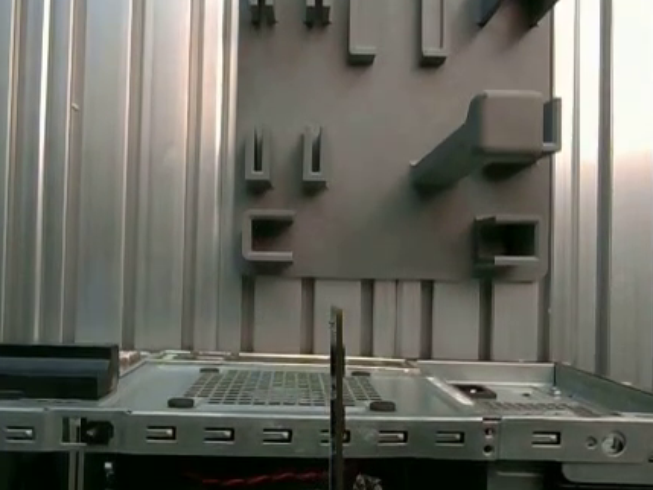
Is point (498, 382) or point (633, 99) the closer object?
point (498, 382)

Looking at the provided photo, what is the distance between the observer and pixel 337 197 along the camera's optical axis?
0.40 metres

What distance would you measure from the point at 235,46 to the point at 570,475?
32.0 cm

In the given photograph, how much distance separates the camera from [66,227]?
39.1 centimetres

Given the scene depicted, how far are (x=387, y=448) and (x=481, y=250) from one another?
0.20 m

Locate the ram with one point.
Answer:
[334,396]

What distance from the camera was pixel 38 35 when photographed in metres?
0.40

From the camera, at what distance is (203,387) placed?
27.4cm

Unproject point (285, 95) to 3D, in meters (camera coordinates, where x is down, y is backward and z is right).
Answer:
(-0.098, -0.399, -0.027)

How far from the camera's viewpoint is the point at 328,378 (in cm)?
31.1

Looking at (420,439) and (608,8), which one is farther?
(608,8)

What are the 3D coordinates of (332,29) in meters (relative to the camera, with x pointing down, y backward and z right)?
(-0.142, -0.403, 0.004)

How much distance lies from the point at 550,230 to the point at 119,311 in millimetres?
291

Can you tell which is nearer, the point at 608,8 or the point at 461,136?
the point at 461,136

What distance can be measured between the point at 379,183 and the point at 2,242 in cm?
25.2

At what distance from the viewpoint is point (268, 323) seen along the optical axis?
15.54 inches

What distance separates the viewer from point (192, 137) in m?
0.40

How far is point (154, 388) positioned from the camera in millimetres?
267
